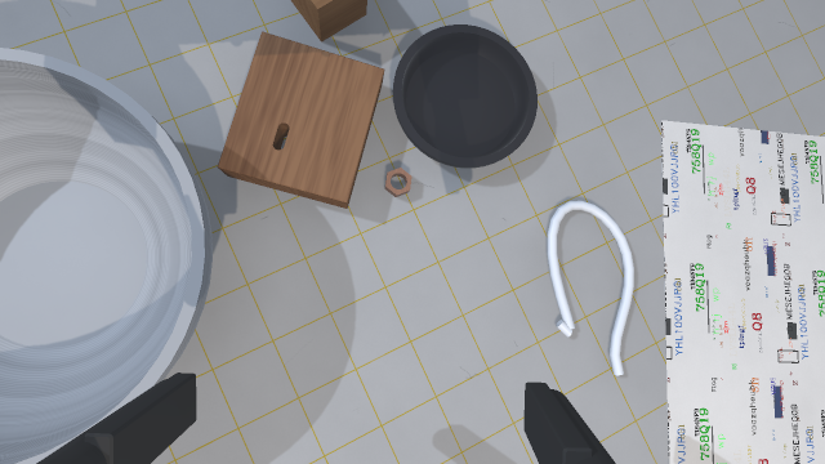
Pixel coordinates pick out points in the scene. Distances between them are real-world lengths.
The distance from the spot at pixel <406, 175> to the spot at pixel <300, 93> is 7 centimeters.
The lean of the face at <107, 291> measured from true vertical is 90 deg.
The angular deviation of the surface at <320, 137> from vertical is 90 deg.
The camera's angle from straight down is 10 deg.
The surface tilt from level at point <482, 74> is 0 deg.
